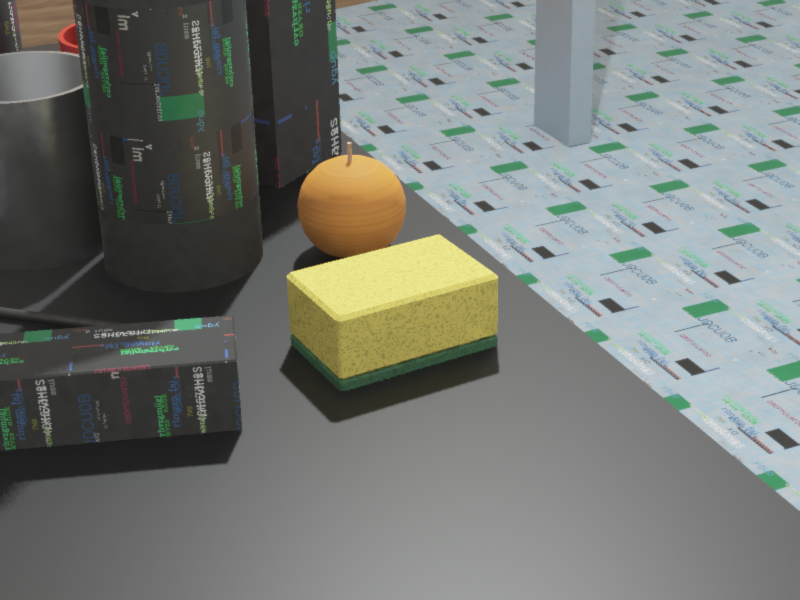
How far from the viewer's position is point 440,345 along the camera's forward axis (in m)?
0.743

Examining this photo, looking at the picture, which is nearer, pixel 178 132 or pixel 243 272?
pixel 178 132

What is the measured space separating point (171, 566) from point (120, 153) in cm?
26.4

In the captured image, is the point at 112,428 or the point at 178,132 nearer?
the point at 112,428

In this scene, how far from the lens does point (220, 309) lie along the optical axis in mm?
805

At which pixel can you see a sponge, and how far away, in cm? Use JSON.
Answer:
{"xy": [392, 311], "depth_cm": 72.1}

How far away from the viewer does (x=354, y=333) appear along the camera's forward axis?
0.715 metres

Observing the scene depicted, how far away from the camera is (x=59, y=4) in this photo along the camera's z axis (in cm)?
375.7

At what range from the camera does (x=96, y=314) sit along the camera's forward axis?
2.636ft

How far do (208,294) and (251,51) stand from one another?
172mm

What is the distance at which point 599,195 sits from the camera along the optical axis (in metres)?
3.044

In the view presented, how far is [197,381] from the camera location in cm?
68.3

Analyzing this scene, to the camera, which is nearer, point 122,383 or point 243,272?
point 122,383

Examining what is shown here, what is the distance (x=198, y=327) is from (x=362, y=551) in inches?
5.91

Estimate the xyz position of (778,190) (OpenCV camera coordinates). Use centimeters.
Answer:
(74.7, -21.6, 304.5)

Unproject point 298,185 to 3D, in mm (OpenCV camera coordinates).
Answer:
(-63, -71, 951)

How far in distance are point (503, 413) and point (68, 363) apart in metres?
0.197

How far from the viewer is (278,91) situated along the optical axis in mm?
921
